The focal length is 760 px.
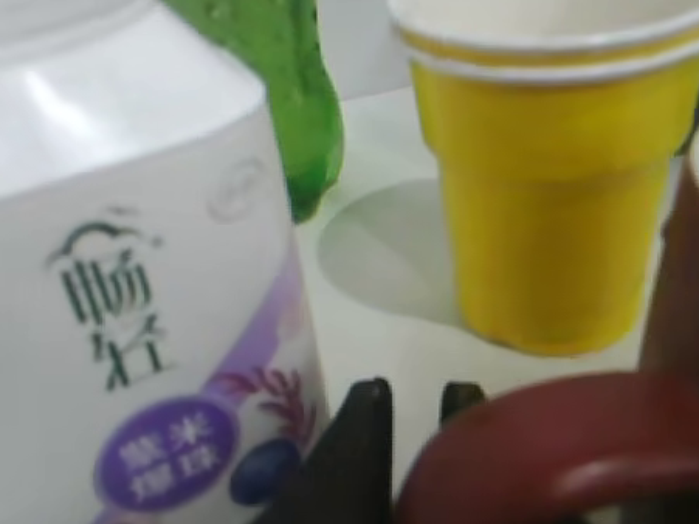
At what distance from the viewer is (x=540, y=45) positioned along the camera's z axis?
0.432 feet

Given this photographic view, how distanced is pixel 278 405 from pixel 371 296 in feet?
0.33

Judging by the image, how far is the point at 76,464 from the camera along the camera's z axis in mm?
103

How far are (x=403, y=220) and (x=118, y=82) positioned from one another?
161 mm

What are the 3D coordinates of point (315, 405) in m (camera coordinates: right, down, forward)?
(-0.005, 0.023, 0.123)

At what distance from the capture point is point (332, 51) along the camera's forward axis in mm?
321

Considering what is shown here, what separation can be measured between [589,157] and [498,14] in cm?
6.0

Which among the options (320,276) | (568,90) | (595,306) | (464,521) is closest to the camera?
(464,521)

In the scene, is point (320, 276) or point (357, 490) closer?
point (357, 490)

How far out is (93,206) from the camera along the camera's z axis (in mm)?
88

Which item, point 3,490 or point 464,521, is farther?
point 3,490

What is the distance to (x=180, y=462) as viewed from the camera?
0.362 ft

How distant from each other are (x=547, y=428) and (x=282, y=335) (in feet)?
0.16

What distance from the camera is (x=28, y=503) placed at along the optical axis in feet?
0.34

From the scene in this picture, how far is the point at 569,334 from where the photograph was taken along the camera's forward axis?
0.592 feet

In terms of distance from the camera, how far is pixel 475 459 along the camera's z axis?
2.89 inches

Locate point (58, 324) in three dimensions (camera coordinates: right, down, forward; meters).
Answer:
(-0.034, 0.007, 0.093)

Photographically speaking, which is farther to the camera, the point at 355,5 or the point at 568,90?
the point at 355,5

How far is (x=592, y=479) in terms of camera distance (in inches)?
2.71

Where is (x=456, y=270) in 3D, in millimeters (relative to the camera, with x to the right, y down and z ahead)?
(28, 2, 195)

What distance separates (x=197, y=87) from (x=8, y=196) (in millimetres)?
26

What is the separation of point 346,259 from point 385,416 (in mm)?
129

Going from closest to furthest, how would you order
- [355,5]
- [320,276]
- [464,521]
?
[464,521] < [320,276] < [355,5]
